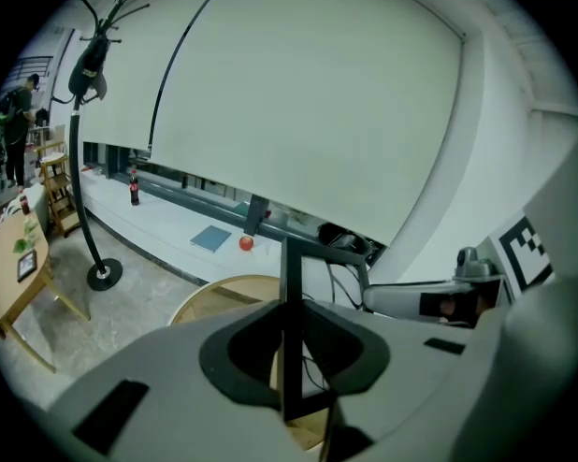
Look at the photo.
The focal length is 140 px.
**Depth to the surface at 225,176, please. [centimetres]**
~71.1 cm.

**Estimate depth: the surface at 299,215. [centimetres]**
~136.7 cm.

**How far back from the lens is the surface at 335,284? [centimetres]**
~12.7 cm.

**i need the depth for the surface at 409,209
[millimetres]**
~707 mm.

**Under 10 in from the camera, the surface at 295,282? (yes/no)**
Yes.

